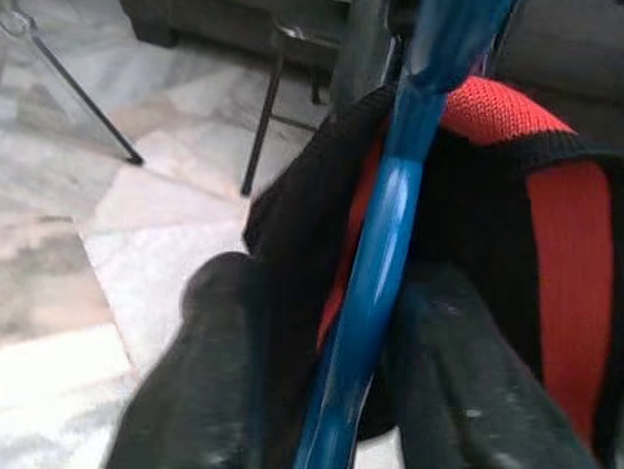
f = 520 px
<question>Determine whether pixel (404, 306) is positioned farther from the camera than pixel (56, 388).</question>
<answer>no</answer>
